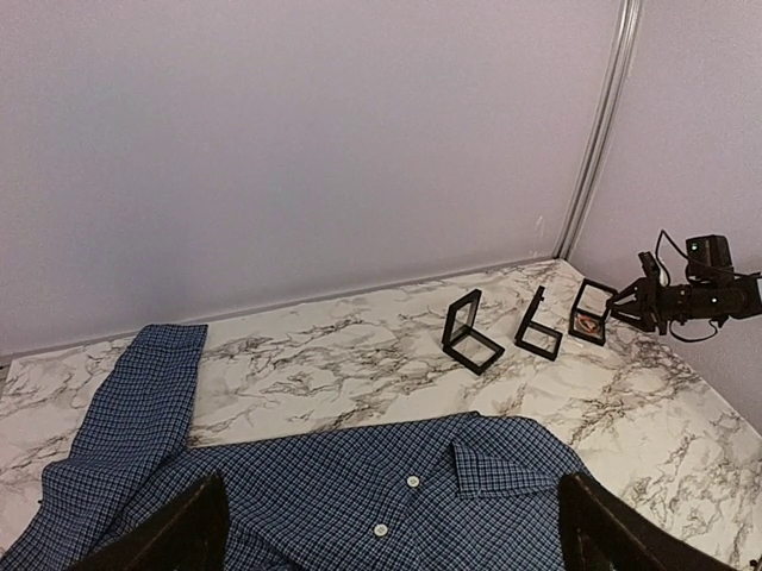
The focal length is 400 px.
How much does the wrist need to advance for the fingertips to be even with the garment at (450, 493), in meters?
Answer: 0.200 meters
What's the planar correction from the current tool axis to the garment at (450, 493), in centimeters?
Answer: right 6.3 centimeters / down 26.5 centimeters
